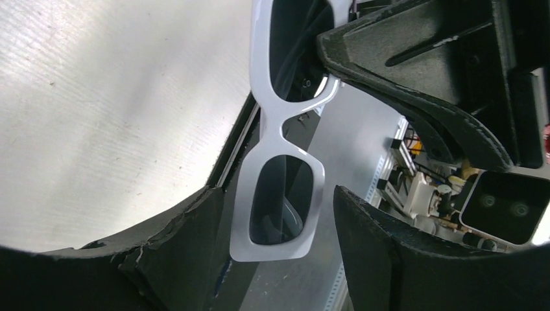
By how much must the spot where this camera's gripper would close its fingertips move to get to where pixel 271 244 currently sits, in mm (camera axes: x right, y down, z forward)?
(-3, 27, 2)

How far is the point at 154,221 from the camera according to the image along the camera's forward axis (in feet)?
0.306

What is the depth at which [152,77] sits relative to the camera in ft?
0.857

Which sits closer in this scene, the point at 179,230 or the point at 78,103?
the point at 179,230

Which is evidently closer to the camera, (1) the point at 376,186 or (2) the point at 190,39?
(2) the point at 190,39

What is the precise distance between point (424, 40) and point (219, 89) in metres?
0.232

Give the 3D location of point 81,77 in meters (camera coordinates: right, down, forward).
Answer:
(-0.156, -0.065, 0.219)

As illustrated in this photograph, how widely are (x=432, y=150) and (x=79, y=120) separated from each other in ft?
0.875

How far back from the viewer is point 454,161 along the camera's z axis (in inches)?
6.81

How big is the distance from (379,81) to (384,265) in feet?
0.301

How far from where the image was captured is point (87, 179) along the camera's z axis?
0.781ft

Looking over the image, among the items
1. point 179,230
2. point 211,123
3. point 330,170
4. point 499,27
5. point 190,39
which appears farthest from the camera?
point 330,170

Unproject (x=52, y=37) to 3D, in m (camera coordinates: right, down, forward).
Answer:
(-0.165, -0.088, 0.201)

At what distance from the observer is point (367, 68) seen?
135mm

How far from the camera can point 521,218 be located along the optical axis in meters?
0.175

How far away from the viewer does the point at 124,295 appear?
2.37 inches

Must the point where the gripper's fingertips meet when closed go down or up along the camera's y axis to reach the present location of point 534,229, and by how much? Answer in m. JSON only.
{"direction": "down", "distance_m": 0.024}

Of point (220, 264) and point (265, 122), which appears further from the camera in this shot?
point (220, 264)

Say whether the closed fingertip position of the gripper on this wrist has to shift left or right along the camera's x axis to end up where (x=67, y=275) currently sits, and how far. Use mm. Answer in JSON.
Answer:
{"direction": "left", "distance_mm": 34}

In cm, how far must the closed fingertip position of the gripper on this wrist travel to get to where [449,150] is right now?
10.8

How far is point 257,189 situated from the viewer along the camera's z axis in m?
0.140

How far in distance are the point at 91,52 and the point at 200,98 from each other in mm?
108

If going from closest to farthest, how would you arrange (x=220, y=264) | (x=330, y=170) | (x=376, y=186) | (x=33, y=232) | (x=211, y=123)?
(x=33, y=232), (x=211, y=123), (x=220, y=264), (x=330, y=170), (x=376, y=186)

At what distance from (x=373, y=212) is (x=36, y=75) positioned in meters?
0.243

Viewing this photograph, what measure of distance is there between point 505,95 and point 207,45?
0.264 meters

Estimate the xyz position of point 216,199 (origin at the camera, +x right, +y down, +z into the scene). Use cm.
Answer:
(-3.2, 2.0, 14.1)

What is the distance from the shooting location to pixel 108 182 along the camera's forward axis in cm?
25.1
